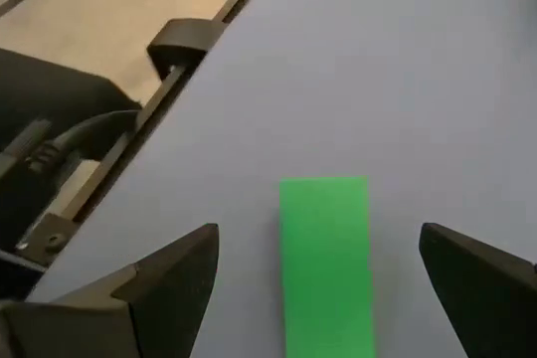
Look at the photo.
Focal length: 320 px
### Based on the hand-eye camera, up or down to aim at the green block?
down

